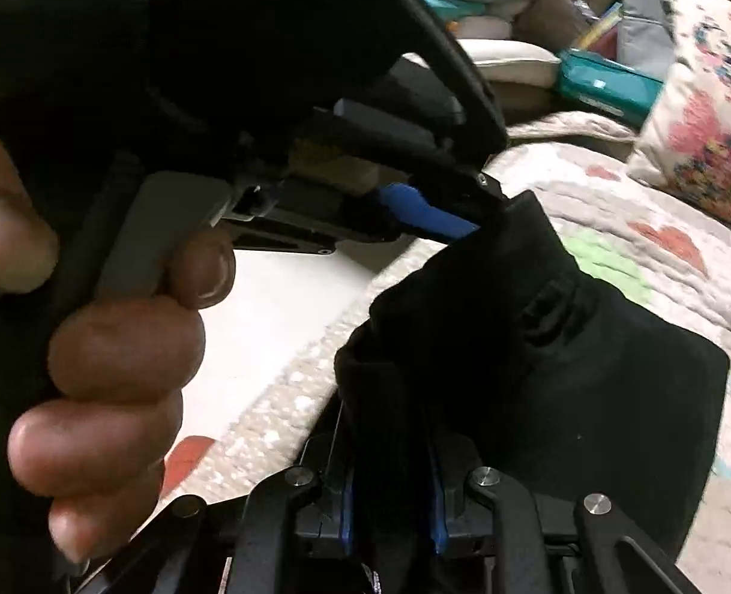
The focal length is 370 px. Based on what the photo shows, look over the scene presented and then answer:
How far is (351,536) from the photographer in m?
0.065

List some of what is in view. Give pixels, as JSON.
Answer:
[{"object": "black pants", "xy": [599, 375]}]

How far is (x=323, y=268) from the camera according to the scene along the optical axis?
31.35 inches

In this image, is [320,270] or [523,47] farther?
[320,270]

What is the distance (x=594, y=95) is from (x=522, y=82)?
104mm

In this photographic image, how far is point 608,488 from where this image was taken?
10.8 centimetres

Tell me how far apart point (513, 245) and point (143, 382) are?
0.424 feet

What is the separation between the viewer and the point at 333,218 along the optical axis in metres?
0.130

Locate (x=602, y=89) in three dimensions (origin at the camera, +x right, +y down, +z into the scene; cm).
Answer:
(31.8, -28.8, 36.6)

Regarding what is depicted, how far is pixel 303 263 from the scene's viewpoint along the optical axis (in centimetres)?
81.4

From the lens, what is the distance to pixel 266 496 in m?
0.070

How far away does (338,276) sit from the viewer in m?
0.774

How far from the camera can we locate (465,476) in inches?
2.99

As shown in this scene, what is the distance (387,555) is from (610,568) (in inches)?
2.48

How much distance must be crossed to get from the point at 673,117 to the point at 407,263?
0.363m

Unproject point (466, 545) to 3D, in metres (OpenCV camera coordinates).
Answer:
(0.020, 0.050, 0.060)

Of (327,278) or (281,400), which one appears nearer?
(281,400)

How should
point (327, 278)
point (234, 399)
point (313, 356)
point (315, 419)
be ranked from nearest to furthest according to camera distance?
point (315, 419) < point (313, 356) < point (234, 399) < point (327, 278)
